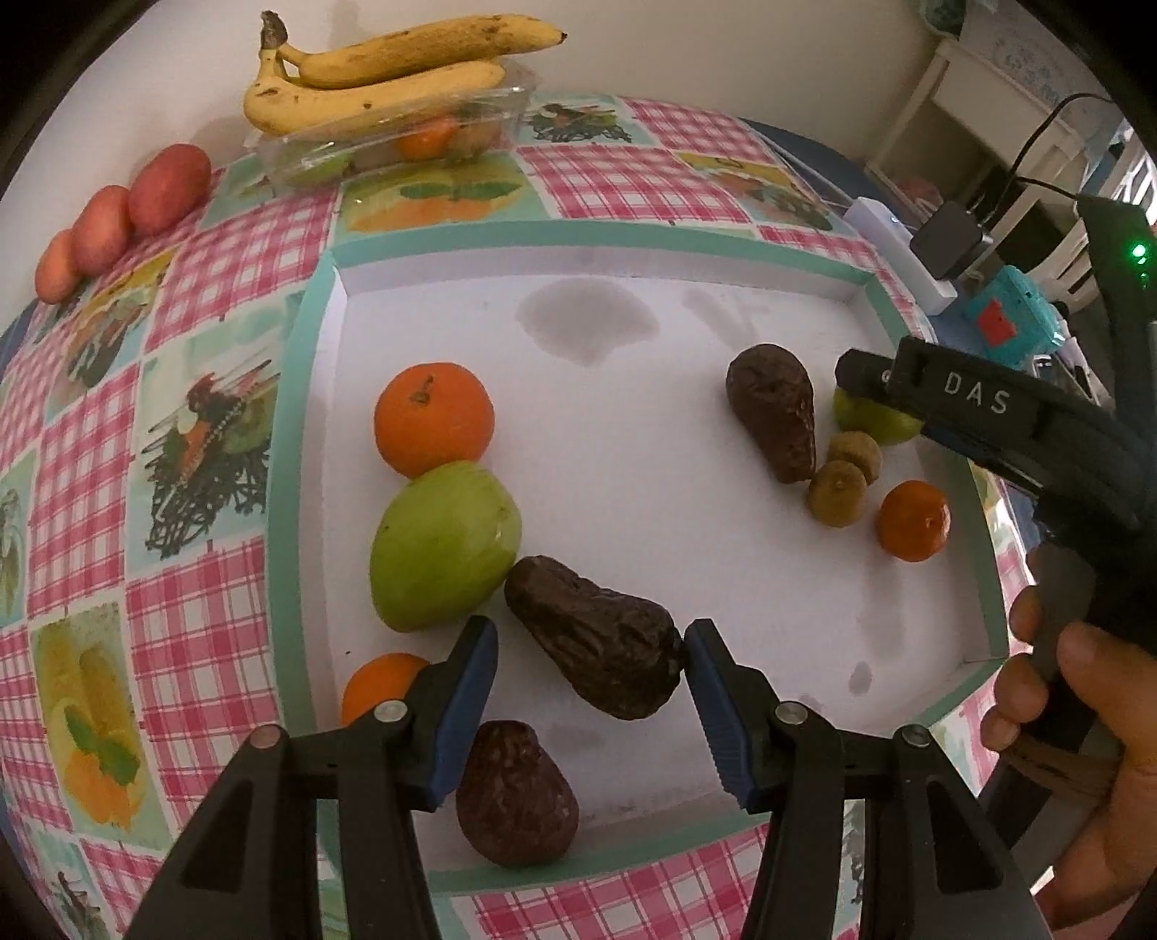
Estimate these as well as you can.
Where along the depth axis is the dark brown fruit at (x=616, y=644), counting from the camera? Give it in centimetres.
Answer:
Roughly 10.1 centimetres
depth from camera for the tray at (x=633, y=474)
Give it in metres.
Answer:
Roughly 0.160 metres
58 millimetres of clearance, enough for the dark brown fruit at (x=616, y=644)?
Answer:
Yes
